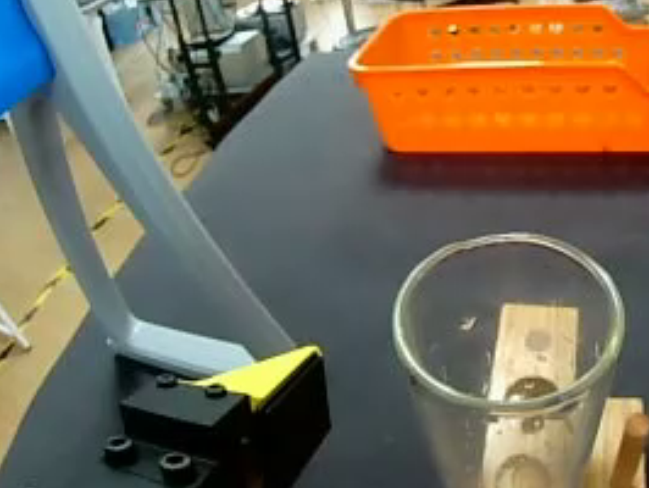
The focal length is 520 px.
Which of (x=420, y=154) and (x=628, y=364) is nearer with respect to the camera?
(x=628, y=364)

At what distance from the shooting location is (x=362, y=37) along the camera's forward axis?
195.8 cm

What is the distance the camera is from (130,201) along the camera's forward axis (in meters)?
0.22

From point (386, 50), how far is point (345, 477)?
375 millimetres

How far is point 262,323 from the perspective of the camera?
26.6 centimetres

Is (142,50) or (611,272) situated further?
(142,50)

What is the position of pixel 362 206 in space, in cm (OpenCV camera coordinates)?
(3.0, -3.0, 41.1)

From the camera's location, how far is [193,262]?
23.5 centimetres

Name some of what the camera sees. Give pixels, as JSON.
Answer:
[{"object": "tube", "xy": [511, 398]}]

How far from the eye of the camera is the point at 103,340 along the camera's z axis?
0.37 metres

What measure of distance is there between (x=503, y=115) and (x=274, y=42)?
7.892 ft

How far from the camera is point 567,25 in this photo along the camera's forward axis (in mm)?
427

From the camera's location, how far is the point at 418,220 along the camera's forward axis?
1.241 feet

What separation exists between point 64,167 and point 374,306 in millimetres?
205

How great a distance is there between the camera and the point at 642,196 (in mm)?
328

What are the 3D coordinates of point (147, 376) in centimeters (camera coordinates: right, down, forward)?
(-12.7, 9.1, 33.6)

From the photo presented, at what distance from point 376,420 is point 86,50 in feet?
0.73
